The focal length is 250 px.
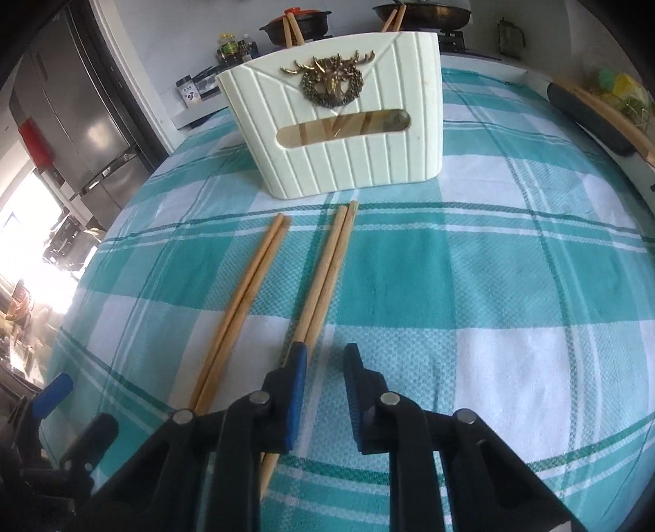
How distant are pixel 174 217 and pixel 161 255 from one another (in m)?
0.062

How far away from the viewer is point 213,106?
1.785 ft

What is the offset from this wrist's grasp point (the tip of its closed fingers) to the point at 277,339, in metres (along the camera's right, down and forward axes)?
(-0.027, -0.005, 0.011)

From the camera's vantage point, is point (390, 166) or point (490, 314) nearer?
point (490, 314)

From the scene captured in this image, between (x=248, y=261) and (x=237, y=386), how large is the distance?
0.299 ft

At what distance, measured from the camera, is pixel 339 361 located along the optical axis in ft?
0.411

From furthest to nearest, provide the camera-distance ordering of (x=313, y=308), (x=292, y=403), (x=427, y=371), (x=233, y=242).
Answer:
1. (x=233, y=242)
2. (x=313, y=308)
3. (x=427, y=371)
4. (x=292, y=403)

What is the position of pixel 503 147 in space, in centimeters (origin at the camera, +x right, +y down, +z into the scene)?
(19.2, -14.6, 18.8)

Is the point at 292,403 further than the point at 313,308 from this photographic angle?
No

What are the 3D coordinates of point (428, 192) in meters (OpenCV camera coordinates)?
(0.082, -0.071, 0.175)

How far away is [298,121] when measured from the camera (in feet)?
0.481

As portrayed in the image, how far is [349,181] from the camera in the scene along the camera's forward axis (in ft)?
0.622

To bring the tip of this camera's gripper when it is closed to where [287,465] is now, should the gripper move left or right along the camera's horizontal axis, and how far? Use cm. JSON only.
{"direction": "left", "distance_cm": 1.9}

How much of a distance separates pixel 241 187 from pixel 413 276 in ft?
0.660

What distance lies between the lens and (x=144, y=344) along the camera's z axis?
164 mm

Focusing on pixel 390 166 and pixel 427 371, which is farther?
pixel 390 166

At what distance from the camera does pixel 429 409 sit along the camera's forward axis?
10.1 cm

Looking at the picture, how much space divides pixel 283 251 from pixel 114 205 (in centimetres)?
132.2

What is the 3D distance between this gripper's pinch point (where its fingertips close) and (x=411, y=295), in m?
0.057

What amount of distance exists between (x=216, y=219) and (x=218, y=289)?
0.290 ft

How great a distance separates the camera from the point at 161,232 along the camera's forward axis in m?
0.250

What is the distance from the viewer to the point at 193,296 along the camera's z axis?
17.7 centimetres

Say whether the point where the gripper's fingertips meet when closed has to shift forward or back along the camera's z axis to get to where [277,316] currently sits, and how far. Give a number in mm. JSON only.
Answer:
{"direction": "forward", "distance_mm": 19}

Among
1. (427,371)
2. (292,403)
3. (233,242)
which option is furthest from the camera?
(233,242)

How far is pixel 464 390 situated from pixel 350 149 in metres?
0.170

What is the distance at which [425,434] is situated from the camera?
0.059m

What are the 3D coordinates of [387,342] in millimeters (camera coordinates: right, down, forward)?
(33, 31, 125)
